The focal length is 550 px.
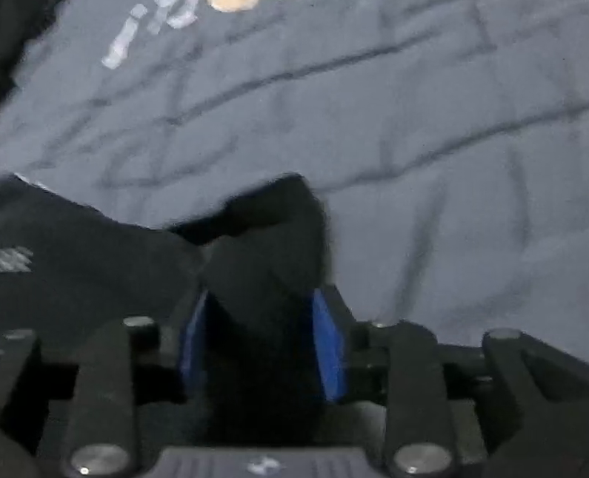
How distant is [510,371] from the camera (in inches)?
3.16

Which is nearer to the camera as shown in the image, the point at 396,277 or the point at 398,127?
the point at 396,277

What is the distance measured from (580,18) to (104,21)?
1.282 feet

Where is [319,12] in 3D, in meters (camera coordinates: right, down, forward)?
(0.017, -0.140, 0.322)

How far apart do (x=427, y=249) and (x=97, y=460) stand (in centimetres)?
16.4

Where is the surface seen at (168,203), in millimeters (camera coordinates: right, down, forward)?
(-65, -18, 281)

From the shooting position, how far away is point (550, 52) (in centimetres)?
22.7

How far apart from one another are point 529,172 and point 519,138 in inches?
0.73

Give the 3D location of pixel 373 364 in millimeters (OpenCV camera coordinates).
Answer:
(14, 23, 96)

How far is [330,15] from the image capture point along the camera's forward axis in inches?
12.39

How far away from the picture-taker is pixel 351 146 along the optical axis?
0.828ft

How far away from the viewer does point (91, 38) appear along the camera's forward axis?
43.5 centimetres

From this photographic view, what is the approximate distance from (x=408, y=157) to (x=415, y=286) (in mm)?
63

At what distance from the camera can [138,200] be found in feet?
0.958

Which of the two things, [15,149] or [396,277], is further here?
[15,149]

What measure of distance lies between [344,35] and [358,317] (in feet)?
0.575

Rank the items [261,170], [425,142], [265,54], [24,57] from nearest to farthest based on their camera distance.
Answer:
[425,142]
[261,170]
[265,54]
[24,57]

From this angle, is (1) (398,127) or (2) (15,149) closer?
(1) (398,127)

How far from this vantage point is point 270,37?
1.073 ft

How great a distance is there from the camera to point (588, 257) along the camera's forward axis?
0.173m

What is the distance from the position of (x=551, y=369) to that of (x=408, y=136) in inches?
6.78

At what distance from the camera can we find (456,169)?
8.62 inches

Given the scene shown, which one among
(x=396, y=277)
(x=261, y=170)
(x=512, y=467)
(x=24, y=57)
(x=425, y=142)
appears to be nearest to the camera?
(x=512, y=467)
